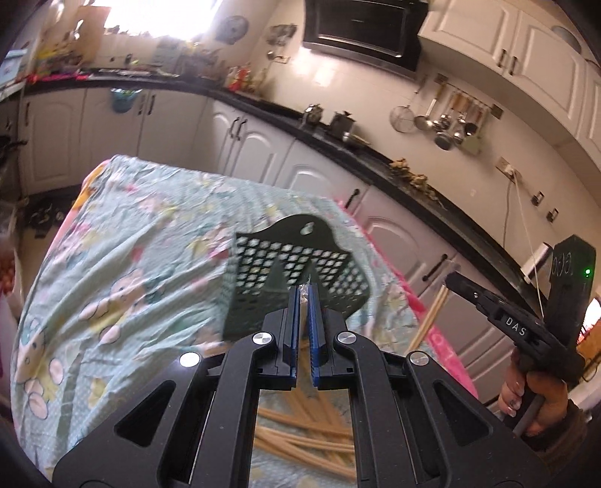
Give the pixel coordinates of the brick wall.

I can't see the brick wall here.

